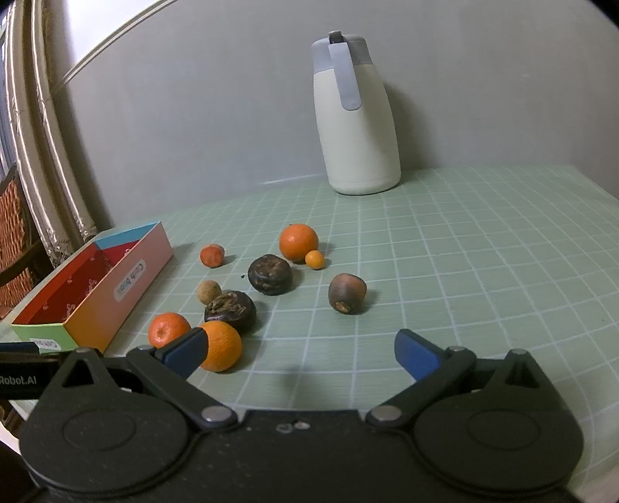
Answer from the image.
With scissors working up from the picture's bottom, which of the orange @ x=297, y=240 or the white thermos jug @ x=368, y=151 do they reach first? the orange
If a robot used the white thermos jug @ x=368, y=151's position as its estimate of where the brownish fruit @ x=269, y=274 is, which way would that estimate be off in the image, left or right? right
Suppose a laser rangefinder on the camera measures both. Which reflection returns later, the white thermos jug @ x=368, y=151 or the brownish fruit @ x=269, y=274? the white thermos jug
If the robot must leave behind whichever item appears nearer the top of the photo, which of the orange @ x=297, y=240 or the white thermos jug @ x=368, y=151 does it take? the orange
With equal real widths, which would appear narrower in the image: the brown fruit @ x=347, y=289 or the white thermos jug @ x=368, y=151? the white thermos jug
